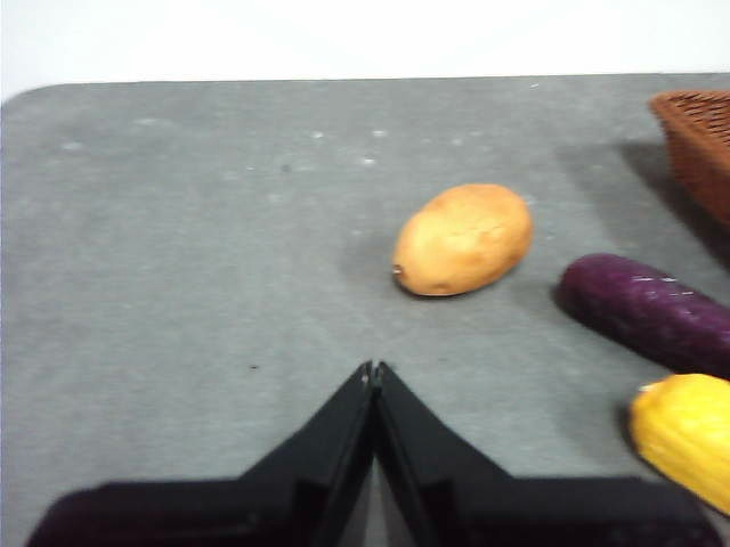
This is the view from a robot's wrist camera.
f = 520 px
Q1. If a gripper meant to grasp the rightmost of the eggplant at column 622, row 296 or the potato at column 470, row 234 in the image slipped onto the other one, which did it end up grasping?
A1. the potato

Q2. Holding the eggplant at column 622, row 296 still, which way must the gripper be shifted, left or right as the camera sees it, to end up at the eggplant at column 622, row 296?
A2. right

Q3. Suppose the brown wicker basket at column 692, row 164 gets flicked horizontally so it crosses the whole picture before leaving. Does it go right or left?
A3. left

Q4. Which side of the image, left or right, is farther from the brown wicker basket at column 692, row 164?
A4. left

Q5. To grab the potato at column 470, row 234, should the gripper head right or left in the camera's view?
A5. right

